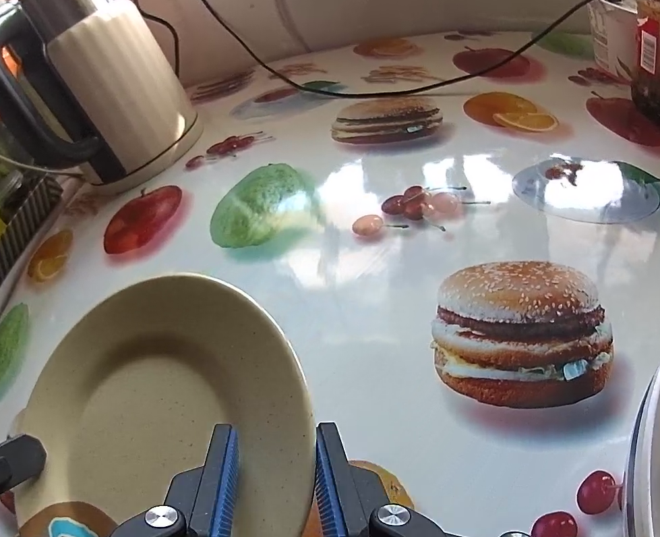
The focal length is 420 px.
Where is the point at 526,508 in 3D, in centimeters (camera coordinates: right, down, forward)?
(8.4, 9.1, 13.4)

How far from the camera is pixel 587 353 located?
0.169 m

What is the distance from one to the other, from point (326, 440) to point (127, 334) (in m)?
0.098

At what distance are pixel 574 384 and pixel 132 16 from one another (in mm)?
441

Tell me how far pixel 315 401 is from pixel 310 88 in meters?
0.338

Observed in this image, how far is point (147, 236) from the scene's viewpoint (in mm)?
316

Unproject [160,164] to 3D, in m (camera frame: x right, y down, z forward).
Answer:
(-0.164, -0.108, 0.381)

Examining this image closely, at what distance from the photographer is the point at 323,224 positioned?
26.7cm

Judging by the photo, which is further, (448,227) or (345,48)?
(345,48)

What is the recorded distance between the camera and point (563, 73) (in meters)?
0.339

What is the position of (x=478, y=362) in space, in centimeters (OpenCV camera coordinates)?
(7.0, 4.1, 18.2)

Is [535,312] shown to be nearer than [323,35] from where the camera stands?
Yes

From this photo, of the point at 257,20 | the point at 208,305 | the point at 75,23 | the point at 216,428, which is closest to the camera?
the point at 216,428

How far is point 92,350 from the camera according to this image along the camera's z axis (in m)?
0.156

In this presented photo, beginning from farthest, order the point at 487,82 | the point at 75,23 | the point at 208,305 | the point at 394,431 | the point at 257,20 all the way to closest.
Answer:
the point at 257,20 > the point at 487,82 > the point at 75,23 > the point at 394,431 > the point at 208,305

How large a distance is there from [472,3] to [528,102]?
0.214 meters

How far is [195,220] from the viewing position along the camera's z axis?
0.309 meters

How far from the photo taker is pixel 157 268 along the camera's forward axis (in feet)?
0.938

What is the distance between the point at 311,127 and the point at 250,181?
8.1 centimetres

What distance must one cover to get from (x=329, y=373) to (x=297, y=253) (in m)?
0.086

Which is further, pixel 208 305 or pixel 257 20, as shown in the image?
pixel 257 20

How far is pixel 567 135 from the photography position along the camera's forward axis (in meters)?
0.273

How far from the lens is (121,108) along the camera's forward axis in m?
0.331
